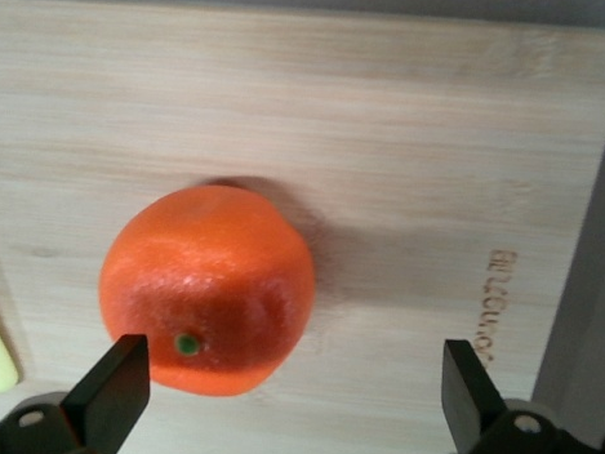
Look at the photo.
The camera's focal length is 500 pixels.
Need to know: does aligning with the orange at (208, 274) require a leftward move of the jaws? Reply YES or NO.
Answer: YES.
